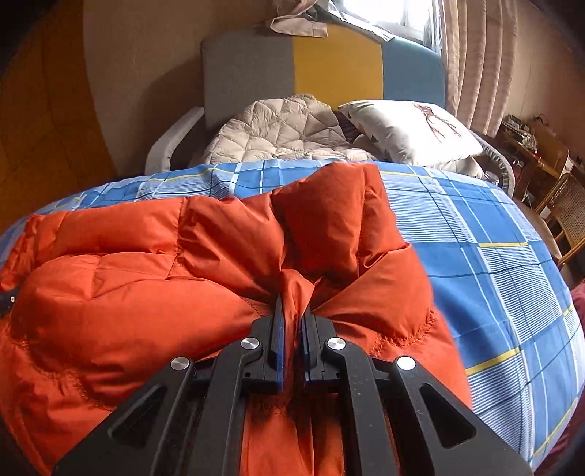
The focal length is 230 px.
<question>nearer the camera? the beige quilted coat @ column 278, row 132 or the blue plaid bedsheet @ column 475, row 234</question>
<answer>The blue plaid bedsheet.</answer>
<question>Can you tell how much farther the camera is from the white pillow @ column 410, row 128 than from the point at column 311, row 343? Roughly is fine. Say it as you would aloud.</question>
<answer>Four hundred twenty-seven millimetres.</answer>
<question>distance from the blue plaid bedsheet @ column 475, row 234 to the white pillow @ column 410, row 128? Roughly is fine. Say it as you would aloud.</question>
<answer>Four hundred sixteen millimetres.</answer>
<question>Please report the distance between the lens and the point at column 170, row 355. Roughly is fine. Say it as you would aloud.</question>
<answer>Ninety-six millimetres.</answer>
<question>Judge whether the point at column 140, row 344 lies more than 200 millimetres away from the camera. Write 1 for yes and 0 for no.</question>
<answer>0</answer>
<question>Camera-to-point at column 128, row 291 range? Roughly is fine. Say it as you would aloud.</question>
<answer>One hundred seven millimetres.</answer>
